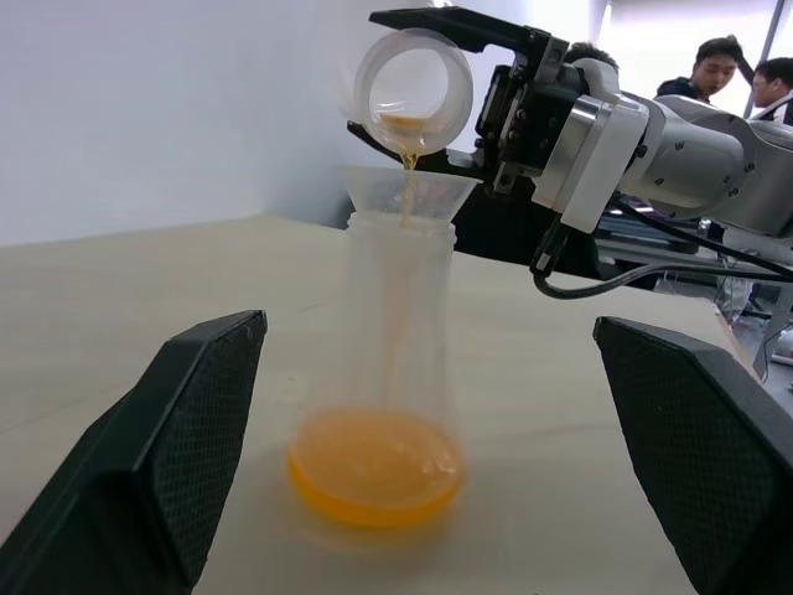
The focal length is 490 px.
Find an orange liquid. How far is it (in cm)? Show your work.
Location: (356, 482)
Endpoints: (287, 462), (460, 471)
Size in pixels = sqrt((460 - 287)^2 + (471 - 462)^2) = 173 px
Real size: about 9.0 cm
Distance from the camera = focal length * real size / size in pixels = 490 * 9.0 / 173 = 25.5 cm
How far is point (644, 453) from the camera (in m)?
0.08
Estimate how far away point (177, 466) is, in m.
0.06
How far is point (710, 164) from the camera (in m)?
0.24
